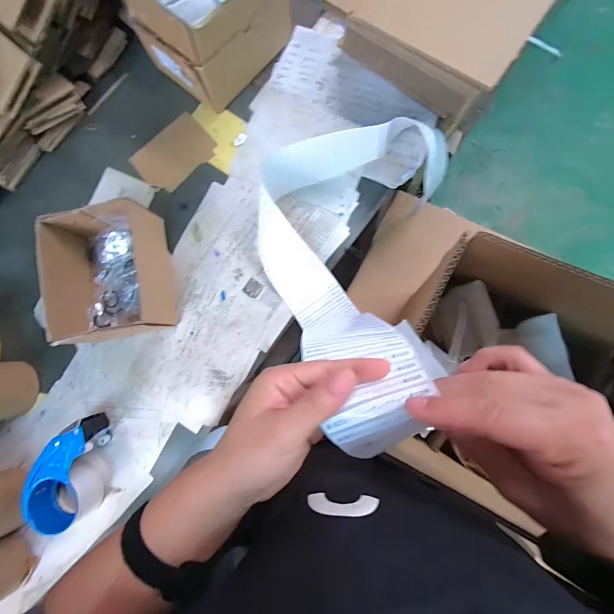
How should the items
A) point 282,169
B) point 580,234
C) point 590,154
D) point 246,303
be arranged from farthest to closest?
point 580,234
point 590,154
point 246,303
point 282,169

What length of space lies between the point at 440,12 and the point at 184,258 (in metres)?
0.62

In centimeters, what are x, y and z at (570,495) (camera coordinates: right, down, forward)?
(12.5, 8.9, 15.4)

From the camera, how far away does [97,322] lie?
1.705 feet

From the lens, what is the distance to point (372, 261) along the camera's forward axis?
0.65 metres

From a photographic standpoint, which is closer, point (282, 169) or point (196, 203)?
point (282, 169)

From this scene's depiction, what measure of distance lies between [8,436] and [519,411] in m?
0.71

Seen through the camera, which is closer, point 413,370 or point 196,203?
point 413,370

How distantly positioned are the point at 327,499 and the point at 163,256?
431 mm

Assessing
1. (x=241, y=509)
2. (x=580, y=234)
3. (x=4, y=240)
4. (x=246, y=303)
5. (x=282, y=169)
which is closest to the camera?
(x=241, y=509)

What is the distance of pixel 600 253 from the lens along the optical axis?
53.63 inches

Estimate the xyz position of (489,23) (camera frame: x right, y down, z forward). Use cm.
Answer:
(31.4, -48.7, 55.7)

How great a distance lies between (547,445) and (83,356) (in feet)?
2.02

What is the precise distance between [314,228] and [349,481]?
37.4 centimetres

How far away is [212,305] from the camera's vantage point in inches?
20.41

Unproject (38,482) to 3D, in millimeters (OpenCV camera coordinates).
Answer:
(-375, 246, 455)

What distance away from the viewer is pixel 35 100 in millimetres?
528

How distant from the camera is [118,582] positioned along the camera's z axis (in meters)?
0.23

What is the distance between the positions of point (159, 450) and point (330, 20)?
767 mm

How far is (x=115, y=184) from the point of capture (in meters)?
0.56

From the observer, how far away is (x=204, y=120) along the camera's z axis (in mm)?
555

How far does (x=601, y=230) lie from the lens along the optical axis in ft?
4.36

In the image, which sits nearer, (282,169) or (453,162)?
(282,169)
